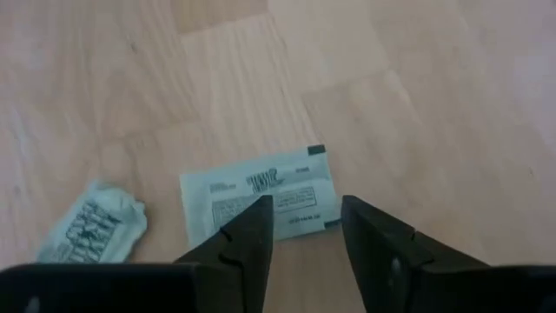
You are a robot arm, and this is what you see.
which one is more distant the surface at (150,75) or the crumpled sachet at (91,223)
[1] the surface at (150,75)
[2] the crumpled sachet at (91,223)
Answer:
[1] the surface at (150,75)
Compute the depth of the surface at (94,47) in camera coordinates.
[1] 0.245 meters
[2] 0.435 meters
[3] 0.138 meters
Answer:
[3] 0.138 meters
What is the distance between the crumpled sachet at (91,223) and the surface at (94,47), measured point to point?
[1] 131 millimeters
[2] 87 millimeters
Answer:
[2] 87 millimeters
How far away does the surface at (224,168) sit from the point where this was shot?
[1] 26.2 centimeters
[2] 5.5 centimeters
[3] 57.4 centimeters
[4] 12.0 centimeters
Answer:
[4] 12.0 centimeters
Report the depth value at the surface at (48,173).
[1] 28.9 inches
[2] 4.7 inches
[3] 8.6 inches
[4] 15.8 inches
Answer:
[2] 4.7 inches
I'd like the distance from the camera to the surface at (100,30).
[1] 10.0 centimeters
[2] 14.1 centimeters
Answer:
[2] 14.1 centimeters
